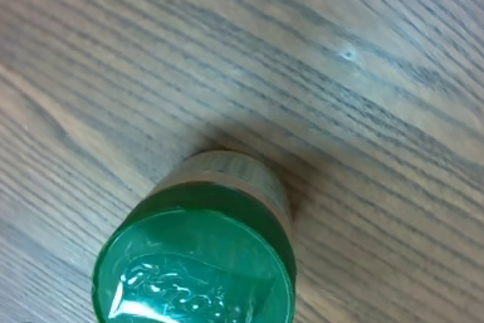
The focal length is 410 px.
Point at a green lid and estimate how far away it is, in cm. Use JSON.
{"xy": [195, 268], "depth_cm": 12.0}
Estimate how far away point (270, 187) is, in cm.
17.0
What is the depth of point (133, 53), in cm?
18.7
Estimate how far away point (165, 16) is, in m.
0.18
